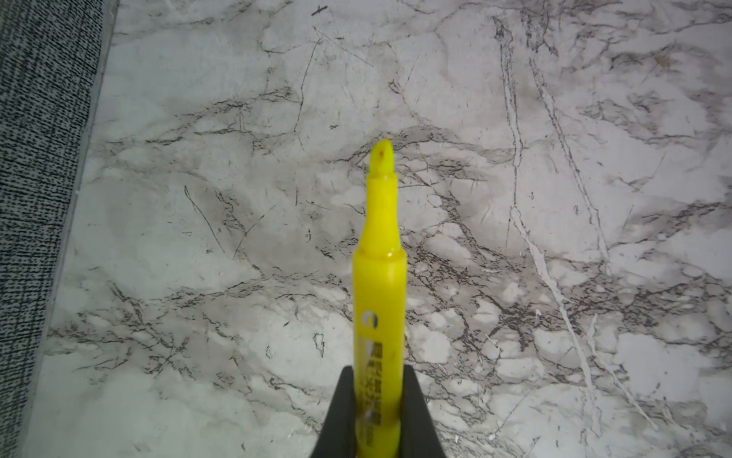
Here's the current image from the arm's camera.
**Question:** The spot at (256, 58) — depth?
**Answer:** about 8.5 in

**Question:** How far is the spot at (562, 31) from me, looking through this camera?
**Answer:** about 8.3 in

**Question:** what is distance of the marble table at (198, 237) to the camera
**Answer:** about 7.8 in

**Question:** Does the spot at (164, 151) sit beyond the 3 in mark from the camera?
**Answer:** yes

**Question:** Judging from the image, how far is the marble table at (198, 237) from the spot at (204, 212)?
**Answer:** about 0.8 in

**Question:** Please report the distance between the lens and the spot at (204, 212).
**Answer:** about 7.9 in

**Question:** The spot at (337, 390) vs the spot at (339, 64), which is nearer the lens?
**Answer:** the spot at (337, 390)

